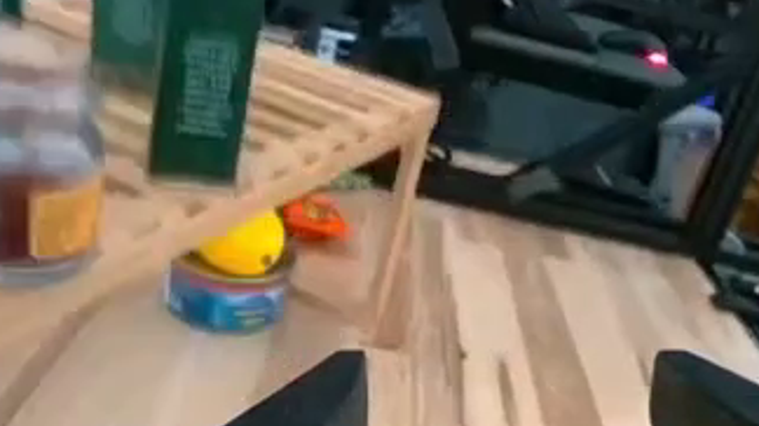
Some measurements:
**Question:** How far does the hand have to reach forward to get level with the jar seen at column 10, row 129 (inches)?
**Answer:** Estimated 3.3 in.

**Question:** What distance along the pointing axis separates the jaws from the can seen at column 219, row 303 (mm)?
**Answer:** About 345 mm.

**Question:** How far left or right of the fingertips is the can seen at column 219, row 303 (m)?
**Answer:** Best guess: 0.139 m to the left.

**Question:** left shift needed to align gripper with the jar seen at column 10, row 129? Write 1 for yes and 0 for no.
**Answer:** 1

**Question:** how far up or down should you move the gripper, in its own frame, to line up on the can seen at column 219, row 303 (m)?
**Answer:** It's 0.138 m down.

